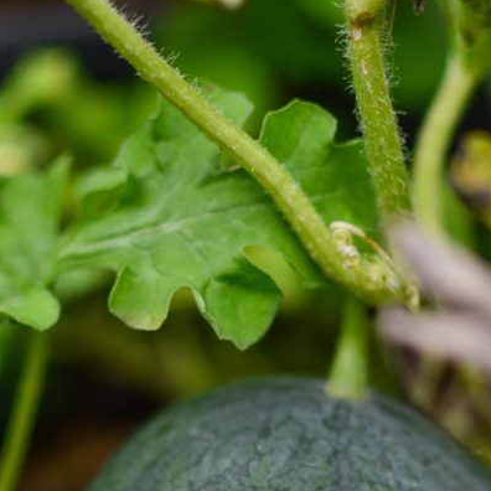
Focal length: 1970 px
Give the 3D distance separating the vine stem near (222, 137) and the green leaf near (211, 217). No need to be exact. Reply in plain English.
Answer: approx 5 cm
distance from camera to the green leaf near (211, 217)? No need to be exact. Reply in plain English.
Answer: It's 73 cm away.
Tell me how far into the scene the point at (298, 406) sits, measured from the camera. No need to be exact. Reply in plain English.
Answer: I'd estimate 74 cm.
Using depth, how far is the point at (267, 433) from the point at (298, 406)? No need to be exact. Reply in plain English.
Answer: Roughly 2 cm in a straight line.
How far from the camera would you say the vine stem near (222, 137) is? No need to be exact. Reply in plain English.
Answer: The depth is 69 cm.
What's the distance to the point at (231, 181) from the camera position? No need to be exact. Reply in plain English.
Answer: About 74 cm from the camera.
